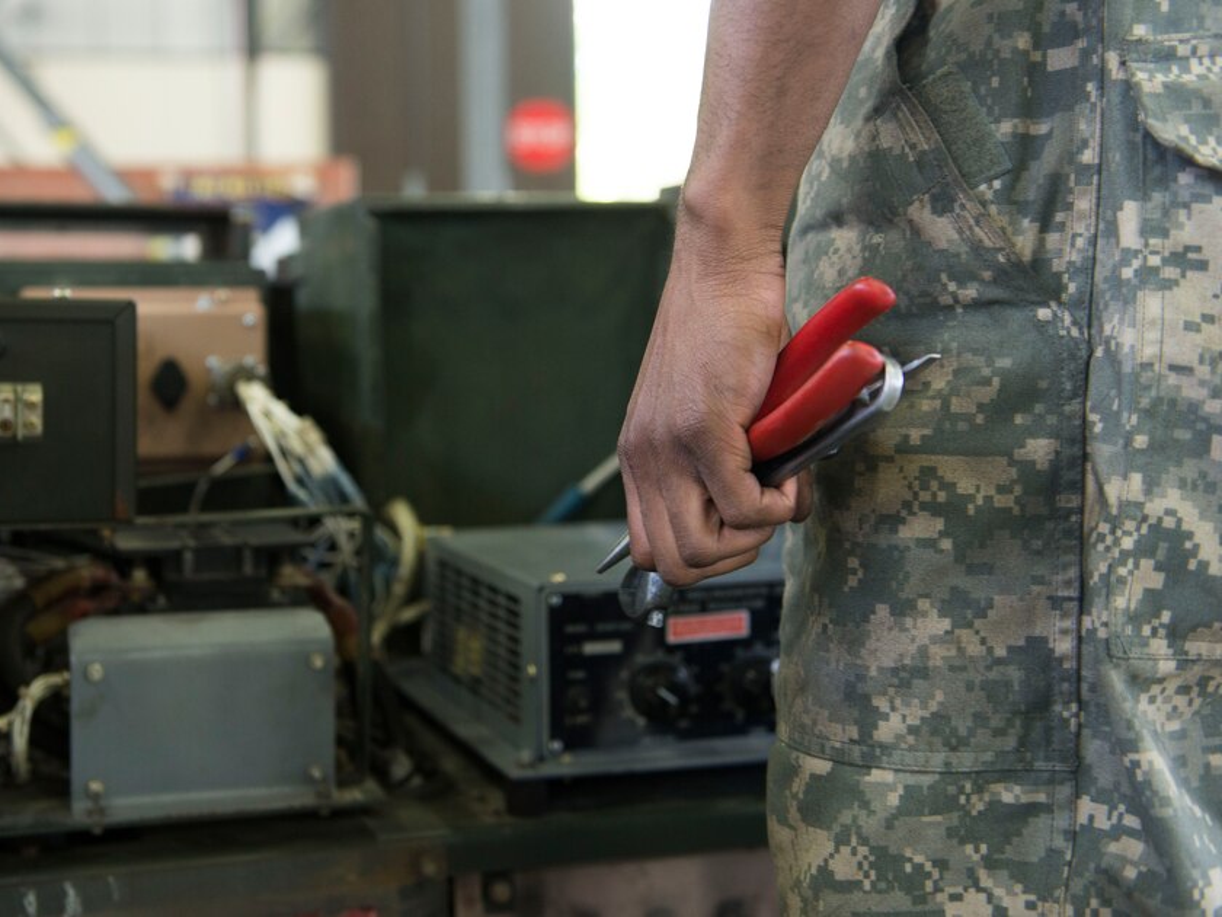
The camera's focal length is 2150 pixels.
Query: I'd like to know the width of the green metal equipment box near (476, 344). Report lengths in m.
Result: Roughly 0.3 m.
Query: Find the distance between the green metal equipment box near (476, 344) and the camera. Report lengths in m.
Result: Roughly 2.0 m.
